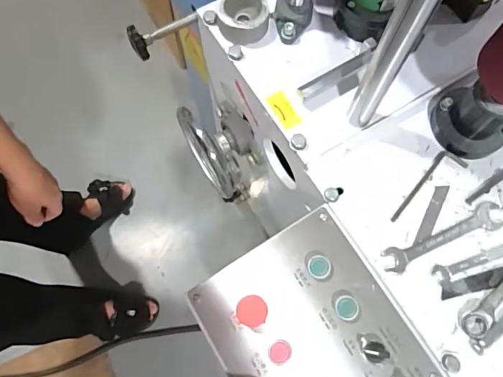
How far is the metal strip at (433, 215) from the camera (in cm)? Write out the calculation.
Endpoints: (443, 185), (420, 242)
True span: about 8.3 cm
Span in pixels = sqrt((443 - 420)^2 + (242 - 185)^2) = 61 px
Focal length: about 400 px
Distance from the camera = focal length * true span / span in pixels = 400 * 8.3 / 61 = 54.4 cm
